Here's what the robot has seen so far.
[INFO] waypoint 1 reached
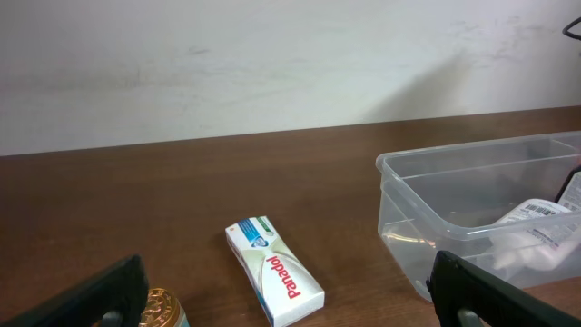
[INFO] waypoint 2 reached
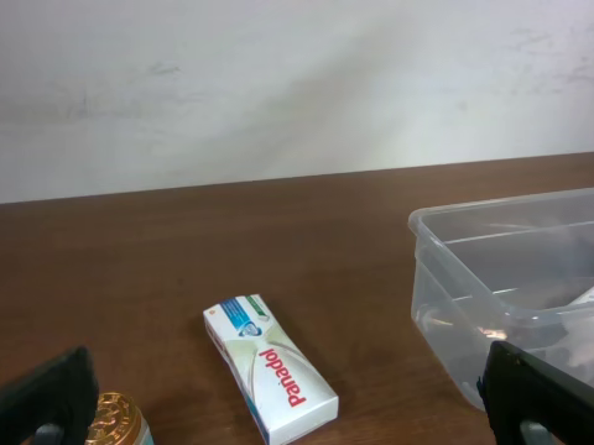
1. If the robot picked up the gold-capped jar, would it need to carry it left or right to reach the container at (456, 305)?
right
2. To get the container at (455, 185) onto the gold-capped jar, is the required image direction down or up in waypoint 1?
down
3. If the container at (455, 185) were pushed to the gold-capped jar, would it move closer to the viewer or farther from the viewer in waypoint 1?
closer
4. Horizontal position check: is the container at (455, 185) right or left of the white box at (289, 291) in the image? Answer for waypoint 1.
right
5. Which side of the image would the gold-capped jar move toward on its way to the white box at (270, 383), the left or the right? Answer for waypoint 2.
right
